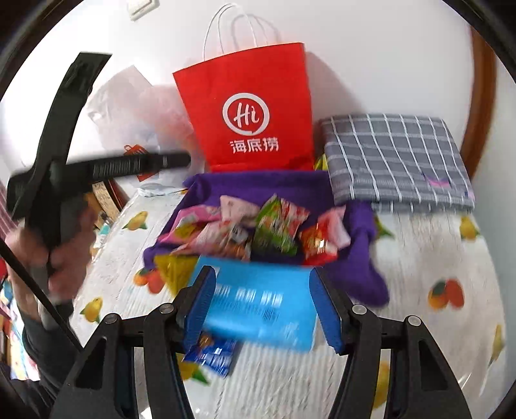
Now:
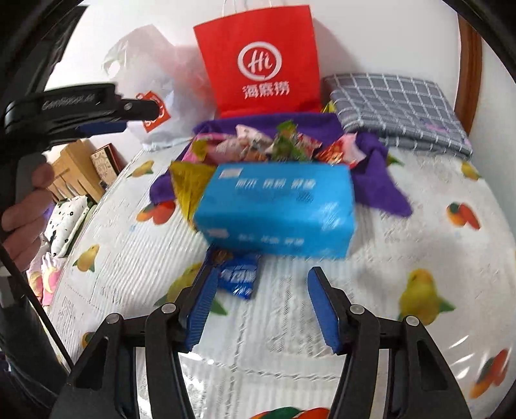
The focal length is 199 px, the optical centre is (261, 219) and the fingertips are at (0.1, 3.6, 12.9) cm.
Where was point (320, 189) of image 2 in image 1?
[288, 301]
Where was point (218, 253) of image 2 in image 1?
[203, 336]
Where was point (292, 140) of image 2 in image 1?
[272, 228]
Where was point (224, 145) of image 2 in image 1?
[204, 236]
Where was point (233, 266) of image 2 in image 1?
[214, 350]
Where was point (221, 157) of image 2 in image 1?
[201, 249]
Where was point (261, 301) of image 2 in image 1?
[236, 378]
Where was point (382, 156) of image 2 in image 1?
[368, 239]
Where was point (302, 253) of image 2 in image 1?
[271, 344]
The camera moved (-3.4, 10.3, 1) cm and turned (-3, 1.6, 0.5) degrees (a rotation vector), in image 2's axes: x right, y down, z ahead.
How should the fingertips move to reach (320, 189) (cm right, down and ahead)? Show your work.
In image 1: (288, 301)
Lens distortion: too large to triangulate
Depth by eye ≈ 17.7 cm
Right of the camera ≈ 5.4 cm
Down from the camera ≈ -2.8 cm
Offset = (right, down, depth) - fingertips = (5.4, -2.8, 17.7) - (0.1, 3.6, 12.9) = (5.3, -6.4, 4.8) cm
Would the fingertips close on that exact spot? no
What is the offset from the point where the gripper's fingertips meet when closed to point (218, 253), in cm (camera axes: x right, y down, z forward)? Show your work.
In image 1: (203, 336)
Lens distortion: too large to triangulate
Depth by eye ≈ 21.0 cm
Right of the camera ≈ -4.7 cm
Down from the camera ≈ 3.7 cm
Offset = (right, down, depth) - fingertips = (-4.7, 3.7, 21.0) - (0.1, 3.6, 12.9) = (-4.8, 0.1, 8.1) cm
Would the fingertips close on that exact spot? no
